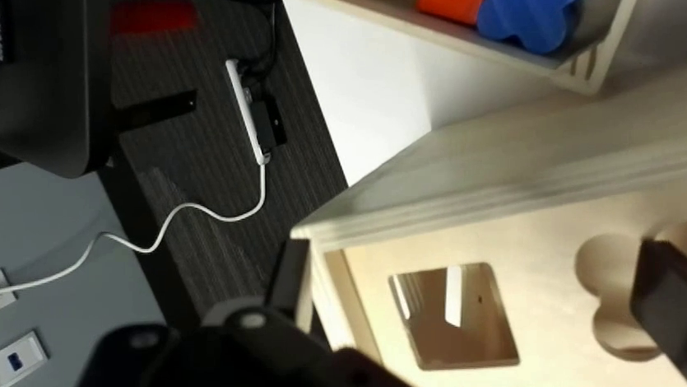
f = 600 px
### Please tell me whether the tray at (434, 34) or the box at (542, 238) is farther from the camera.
tray

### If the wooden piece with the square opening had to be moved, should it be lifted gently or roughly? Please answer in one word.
Gently

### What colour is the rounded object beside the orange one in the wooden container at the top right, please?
Bright blue.

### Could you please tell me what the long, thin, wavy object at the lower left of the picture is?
It is a white cable.

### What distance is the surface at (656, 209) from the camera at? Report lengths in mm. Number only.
146

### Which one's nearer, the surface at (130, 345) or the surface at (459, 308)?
surface at (130, 345)

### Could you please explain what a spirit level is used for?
A spirit level is used to check whether a surface is perfectly horizontal or vertical.

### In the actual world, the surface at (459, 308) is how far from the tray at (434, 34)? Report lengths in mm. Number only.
119

